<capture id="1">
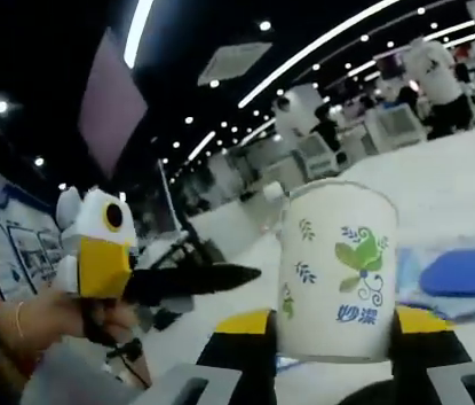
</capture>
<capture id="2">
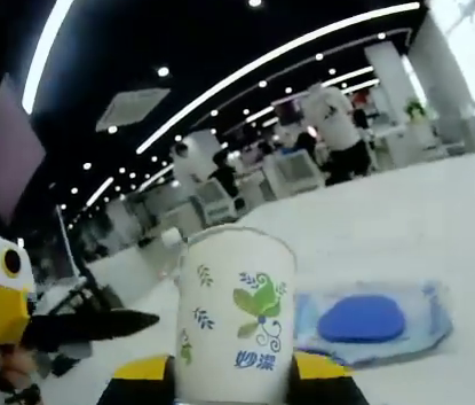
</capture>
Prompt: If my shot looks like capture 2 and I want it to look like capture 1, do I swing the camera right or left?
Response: left

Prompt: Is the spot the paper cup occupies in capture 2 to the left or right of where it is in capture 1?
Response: left

